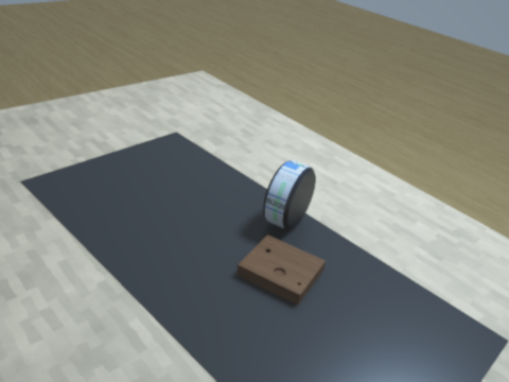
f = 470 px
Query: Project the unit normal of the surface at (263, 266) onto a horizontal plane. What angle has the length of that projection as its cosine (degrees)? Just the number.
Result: 90
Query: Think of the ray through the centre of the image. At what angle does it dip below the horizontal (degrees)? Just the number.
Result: 34
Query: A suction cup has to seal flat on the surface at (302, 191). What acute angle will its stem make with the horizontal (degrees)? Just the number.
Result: 0
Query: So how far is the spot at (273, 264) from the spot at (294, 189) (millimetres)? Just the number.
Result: 94
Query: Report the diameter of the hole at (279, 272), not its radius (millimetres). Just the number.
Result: 14
